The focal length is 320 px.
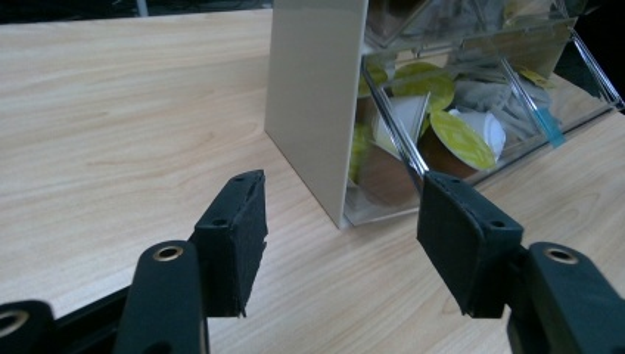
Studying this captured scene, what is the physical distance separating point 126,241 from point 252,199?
6.60 inches

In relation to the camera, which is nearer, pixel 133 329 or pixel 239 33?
pixel 133 329

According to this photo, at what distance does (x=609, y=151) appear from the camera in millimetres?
384

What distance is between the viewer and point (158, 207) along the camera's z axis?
0.231 m

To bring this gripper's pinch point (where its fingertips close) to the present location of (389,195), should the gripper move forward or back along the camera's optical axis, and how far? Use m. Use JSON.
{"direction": "forward", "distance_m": 0.100}

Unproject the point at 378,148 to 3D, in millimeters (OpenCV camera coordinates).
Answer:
(43, -18, 206)

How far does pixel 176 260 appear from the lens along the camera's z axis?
6.4cm

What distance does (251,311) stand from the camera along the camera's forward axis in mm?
197

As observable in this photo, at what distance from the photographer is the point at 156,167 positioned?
0.836ft

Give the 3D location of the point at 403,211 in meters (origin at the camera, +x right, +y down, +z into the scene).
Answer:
(0.063, 0.024, 0.219)

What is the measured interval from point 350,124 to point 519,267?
0.138 metres

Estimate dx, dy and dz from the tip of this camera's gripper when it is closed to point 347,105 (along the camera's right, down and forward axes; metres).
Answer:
(0.011, -0.049, 0.080)

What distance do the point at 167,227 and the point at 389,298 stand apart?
16.2cm

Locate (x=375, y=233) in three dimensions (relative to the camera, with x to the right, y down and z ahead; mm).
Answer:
(50, 45, 252)

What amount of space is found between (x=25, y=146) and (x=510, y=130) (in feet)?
1.228

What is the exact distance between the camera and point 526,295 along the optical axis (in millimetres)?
64

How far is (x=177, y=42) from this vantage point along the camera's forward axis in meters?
0.381

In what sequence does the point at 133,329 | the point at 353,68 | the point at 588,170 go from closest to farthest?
the point at 133,329
the point at 353,68
the point at 588,170

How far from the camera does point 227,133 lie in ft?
0.967

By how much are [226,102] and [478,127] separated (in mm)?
230

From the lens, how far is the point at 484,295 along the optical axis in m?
0.074

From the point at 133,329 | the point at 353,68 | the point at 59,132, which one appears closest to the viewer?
the point at 133,329

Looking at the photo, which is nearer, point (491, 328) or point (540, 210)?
point (491, 328)

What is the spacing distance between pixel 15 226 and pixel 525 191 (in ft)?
1.348

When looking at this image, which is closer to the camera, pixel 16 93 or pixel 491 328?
pixel 491 328

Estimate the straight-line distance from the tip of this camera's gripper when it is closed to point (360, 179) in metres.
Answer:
0.115

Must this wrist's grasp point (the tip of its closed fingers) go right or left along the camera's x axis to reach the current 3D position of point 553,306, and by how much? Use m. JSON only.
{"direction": "right", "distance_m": 0.030}
